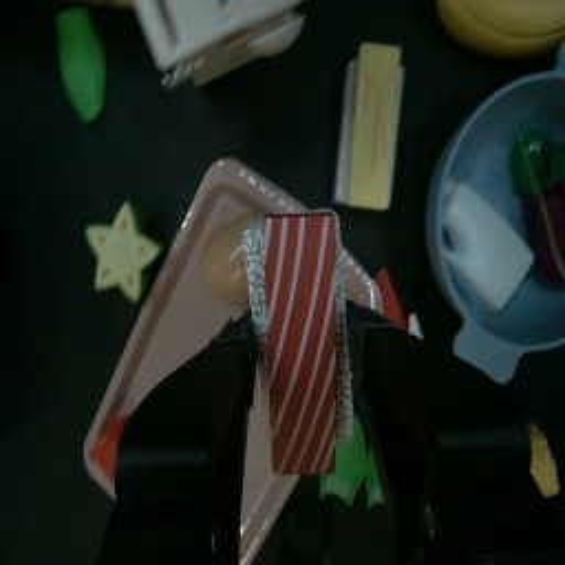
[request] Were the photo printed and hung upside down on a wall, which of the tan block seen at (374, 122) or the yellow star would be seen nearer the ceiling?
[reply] the yellow star
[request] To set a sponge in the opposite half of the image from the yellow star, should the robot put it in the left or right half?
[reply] right
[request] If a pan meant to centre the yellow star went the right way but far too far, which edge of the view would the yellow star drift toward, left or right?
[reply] right
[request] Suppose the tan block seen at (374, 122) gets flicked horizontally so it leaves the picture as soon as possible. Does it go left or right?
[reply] right
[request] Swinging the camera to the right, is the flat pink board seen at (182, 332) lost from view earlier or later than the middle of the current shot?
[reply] earlier
